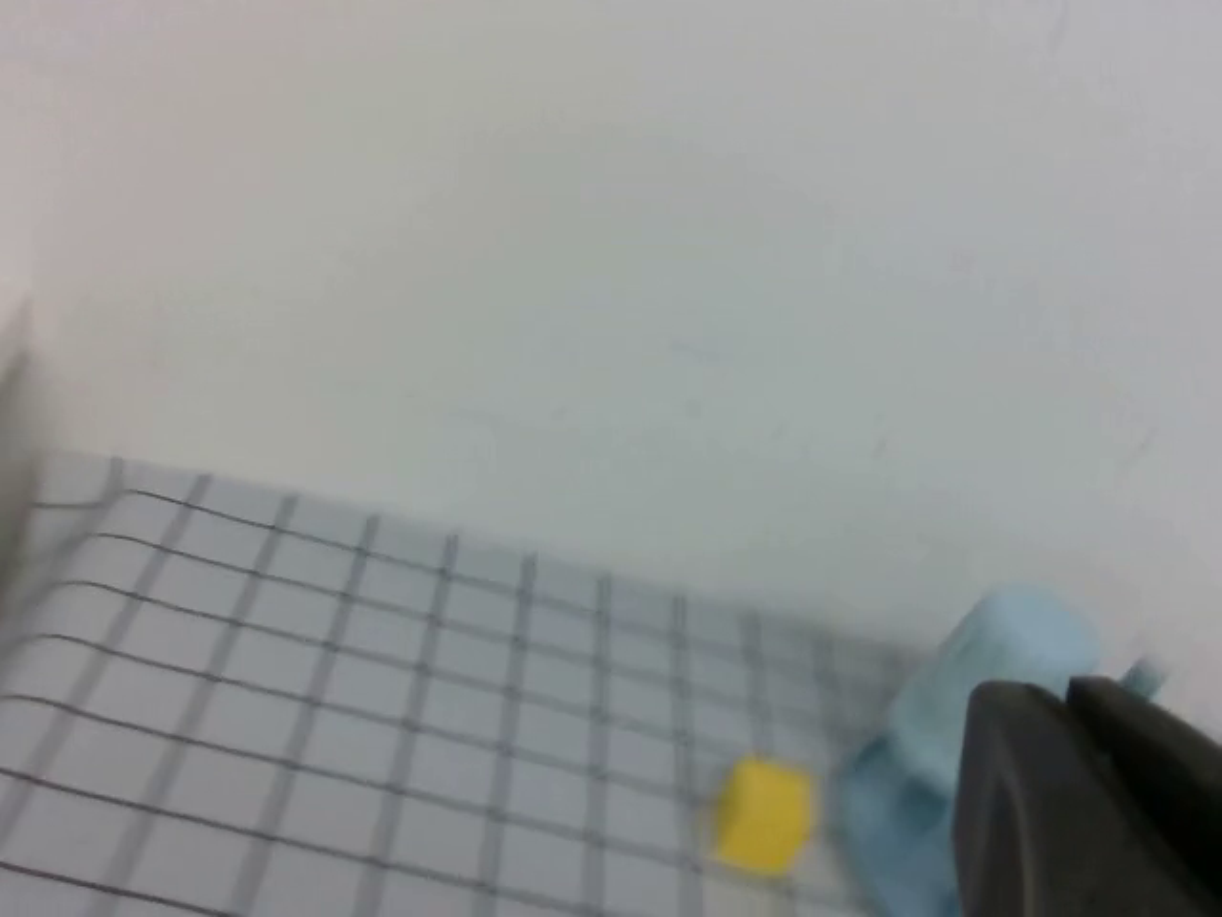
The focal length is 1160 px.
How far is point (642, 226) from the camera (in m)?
0.598
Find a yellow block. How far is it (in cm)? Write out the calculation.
Location: (766, 801)
Edges: (751, 870), (777, 763)
Span in the image = √((777 - 751)² + (870 - 763)²) = 110 px
True span ≈ 5.3 cm
Depth = focal length × true span / span in the image = 1160 × 5.3 / 110 = 55.9 cm
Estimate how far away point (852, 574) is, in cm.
72.6
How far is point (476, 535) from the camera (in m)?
0.704
